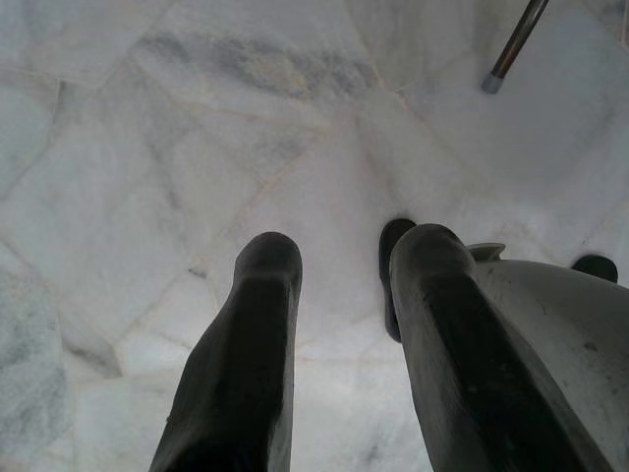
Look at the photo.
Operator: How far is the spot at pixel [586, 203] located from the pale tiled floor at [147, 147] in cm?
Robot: Around 66.7 cm.
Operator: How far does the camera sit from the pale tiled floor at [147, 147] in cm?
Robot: About 61.9 cm.
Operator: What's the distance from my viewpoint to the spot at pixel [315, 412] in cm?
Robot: Somewhere near 62.4 cm.
